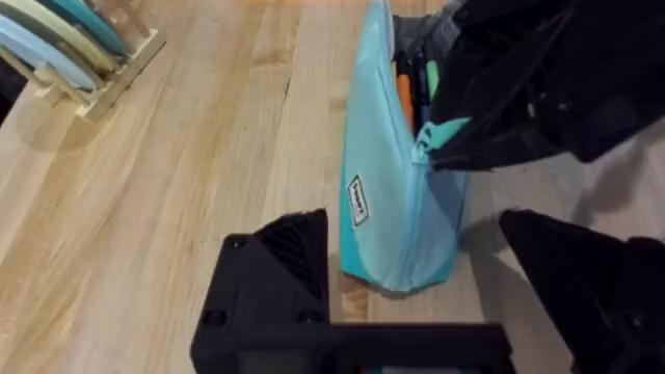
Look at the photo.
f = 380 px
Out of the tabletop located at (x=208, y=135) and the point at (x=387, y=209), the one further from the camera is the tabletop located at (x=208, y=135).
